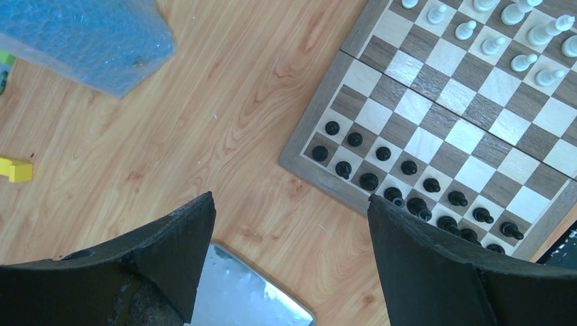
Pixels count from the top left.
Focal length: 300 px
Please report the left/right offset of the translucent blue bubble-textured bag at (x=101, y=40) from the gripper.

18.9 cm left

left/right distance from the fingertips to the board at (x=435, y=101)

15.0 cm right

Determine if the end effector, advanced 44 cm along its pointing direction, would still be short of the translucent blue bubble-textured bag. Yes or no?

no

